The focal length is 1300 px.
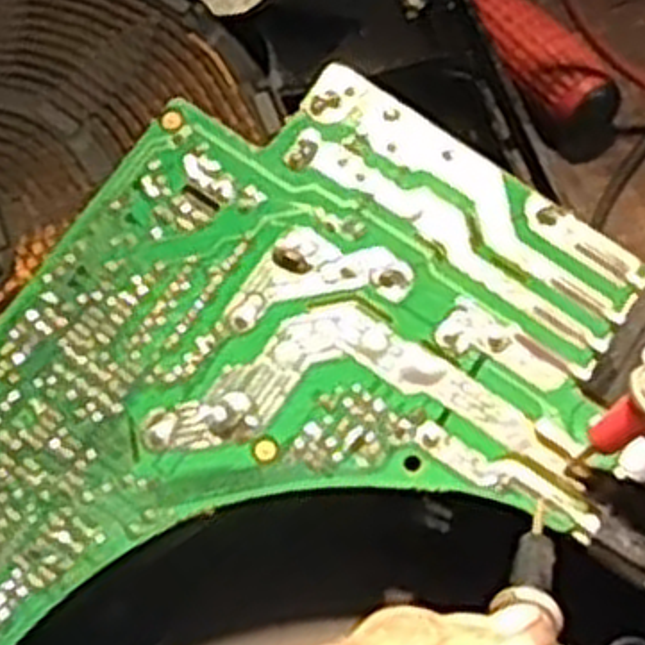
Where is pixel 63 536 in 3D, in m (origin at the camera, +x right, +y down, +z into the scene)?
(-0.053, 0.044, 0.280)

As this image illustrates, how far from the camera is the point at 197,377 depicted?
0.287m

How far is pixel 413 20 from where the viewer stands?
37.4cm

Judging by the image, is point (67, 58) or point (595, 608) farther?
point (67, 58)

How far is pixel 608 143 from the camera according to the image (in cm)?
38.1

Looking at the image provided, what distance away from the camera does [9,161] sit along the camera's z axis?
1.103ft

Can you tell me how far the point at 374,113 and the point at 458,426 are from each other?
0.074 metres

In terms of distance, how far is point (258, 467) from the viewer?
28.4 cm

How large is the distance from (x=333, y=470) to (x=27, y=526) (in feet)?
0.210

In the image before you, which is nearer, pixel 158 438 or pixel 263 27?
pixel 158 438

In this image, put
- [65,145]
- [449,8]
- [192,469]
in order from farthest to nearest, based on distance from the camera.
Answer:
[449,8] → [65,145] → [192,469]

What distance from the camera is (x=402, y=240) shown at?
0.292 meters

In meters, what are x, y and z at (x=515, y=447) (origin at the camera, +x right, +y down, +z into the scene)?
(0.042, 0.027, 0.284)

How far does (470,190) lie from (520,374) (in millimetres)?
43

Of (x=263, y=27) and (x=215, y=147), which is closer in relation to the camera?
(x=215, y=147)

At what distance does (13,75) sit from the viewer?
0.345 m

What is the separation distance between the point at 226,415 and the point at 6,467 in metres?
0.047

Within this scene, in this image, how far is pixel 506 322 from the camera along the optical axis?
0.290m

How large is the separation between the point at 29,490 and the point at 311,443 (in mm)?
59

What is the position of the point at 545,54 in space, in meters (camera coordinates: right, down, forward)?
(0.065, -0.077, 0.369)

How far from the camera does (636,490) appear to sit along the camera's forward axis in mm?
281

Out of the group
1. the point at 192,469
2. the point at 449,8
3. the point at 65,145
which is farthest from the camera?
the point at 449,8

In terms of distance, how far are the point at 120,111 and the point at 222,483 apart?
0.351ft
